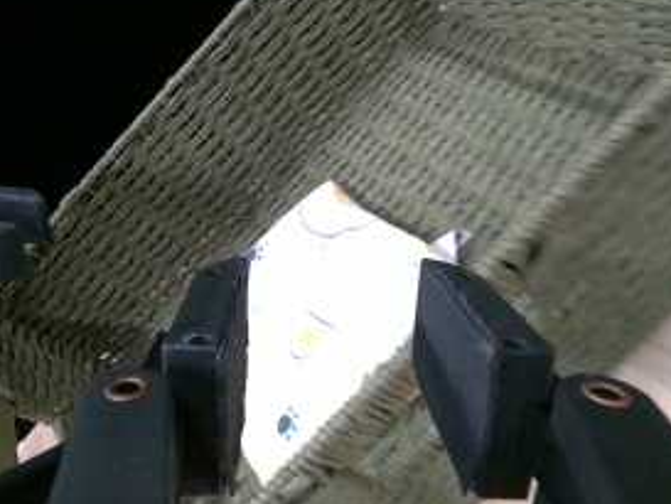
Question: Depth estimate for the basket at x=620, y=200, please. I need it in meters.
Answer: 0.173 meters from the camera.

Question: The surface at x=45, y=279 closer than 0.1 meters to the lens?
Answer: No.

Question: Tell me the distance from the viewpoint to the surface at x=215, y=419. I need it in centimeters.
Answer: About 7.3 centimeters from the camera.

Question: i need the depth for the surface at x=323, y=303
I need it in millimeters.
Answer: I'd estimate 309 millimeters.

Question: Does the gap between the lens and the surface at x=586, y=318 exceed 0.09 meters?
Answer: Yes.

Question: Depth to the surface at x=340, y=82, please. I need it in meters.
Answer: I'd say 0.393 meters.

